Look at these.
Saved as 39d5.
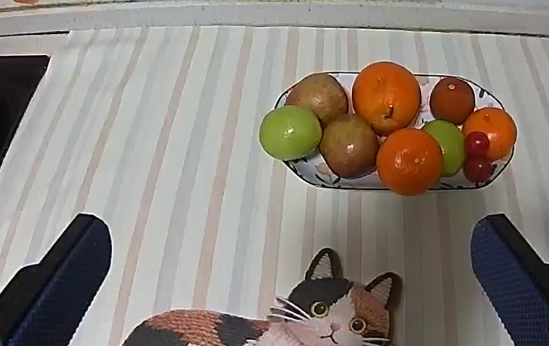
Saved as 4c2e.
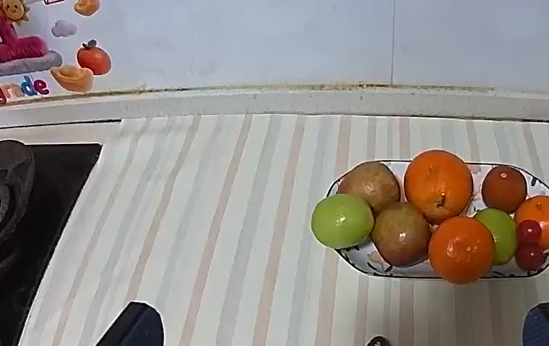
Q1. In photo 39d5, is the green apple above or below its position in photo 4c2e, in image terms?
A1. above

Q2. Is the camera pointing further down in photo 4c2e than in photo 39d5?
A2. no

